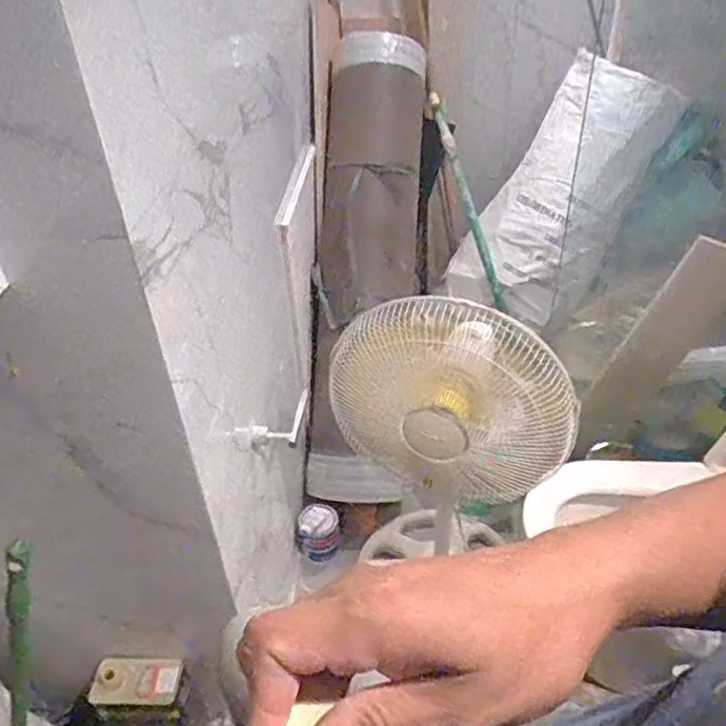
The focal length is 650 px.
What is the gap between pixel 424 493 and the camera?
1.784 m

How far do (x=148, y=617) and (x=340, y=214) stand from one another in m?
1.093

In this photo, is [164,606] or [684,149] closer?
[164,606]

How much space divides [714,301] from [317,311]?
0.996m

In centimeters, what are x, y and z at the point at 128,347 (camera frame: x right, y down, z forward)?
(-29.3, -1.9, 81.8)

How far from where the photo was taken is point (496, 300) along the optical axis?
6.349 feet

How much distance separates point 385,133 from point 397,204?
0.232 metres

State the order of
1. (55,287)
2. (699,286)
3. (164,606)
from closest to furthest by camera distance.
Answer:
1. (55,287)
2. (164,606)
3. (699,286)

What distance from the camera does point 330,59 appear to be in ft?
5.878

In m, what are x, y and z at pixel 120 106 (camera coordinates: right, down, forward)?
(-0.250, -0.264, 0.674)

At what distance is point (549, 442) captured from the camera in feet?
3.617

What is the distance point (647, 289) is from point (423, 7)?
3.601 ft

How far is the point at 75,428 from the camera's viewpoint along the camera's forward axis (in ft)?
3.020

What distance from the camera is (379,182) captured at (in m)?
1.829

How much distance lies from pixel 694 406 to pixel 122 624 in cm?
148.6

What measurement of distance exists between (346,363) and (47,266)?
1.924 ft

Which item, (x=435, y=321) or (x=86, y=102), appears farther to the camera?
(x=435, y=321)

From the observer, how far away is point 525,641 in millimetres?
242

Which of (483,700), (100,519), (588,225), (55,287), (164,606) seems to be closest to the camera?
(483,700)

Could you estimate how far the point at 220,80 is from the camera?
1671 mm

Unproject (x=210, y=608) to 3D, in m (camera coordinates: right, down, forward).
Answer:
(-0.294, 0.475, 1.264)

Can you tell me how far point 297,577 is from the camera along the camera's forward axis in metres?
1.718

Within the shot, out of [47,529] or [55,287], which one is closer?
[55,287]
